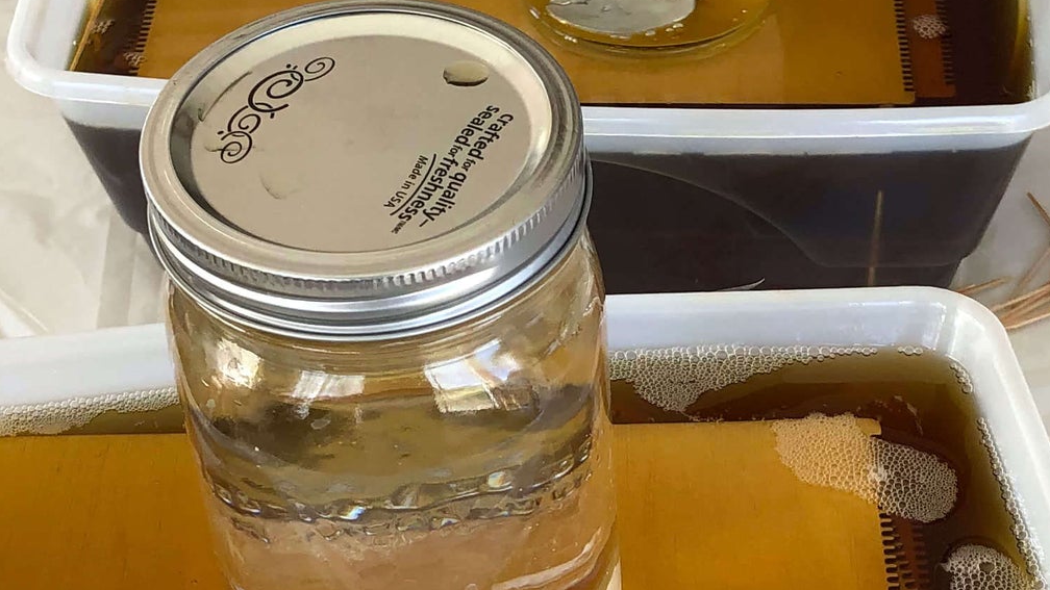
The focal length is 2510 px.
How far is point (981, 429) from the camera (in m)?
0.672
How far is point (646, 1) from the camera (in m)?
0.813
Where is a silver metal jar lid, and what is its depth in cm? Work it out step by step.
Position in the image: (363, 168)
Opposite edges: (149, 194), (580, 146)
Size in pixels = √((580 − 149)² + (194 − 146)²) = 434 px
Physical size ≈ 8.7 cm
Distance from the camera = focal length × physical size / size in pixels = 2510 × 8.7 / 434 = 50.3 cm
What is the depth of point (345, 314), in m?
0.485
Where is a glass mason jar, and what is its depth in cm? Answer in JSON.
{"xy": [396, 385], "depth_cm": 53.1}
